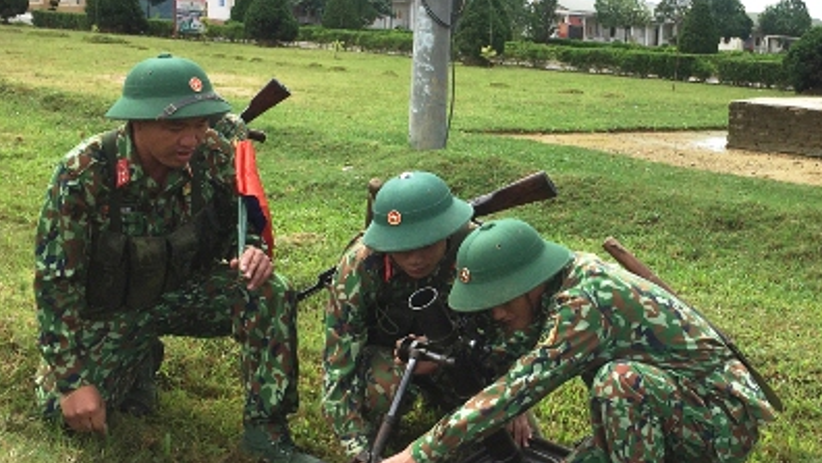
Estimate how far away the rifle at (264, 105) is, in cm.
466.0
